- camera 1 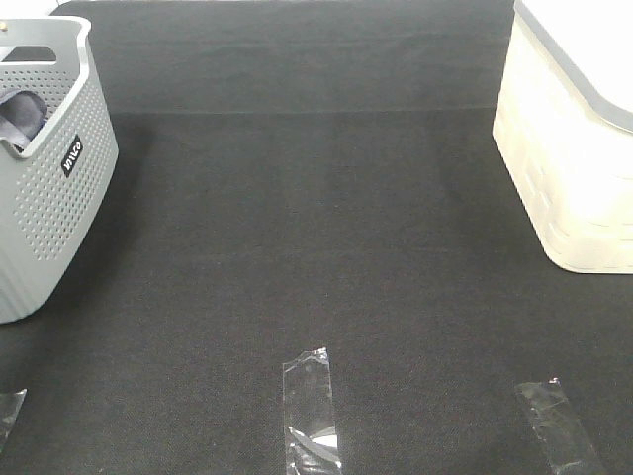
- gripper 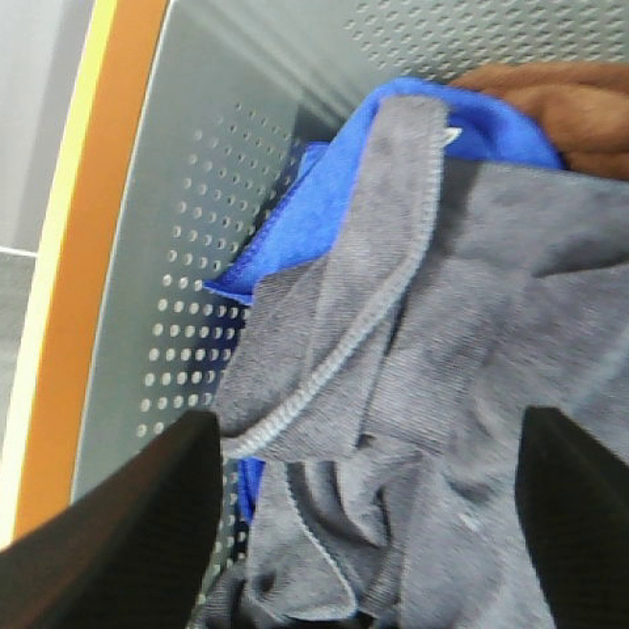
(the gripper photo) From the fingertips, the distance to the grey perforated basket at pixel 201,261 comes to 17.9 cm.
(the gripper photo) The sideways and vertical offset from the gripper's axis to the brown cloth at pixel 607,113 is 11.0 cm to the right and 4.1 cm up.
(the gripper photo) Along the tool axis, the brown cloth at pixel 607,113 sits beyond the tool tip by 19.7 cm.
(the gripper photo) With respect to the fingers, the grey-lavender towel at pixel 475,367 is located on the right.
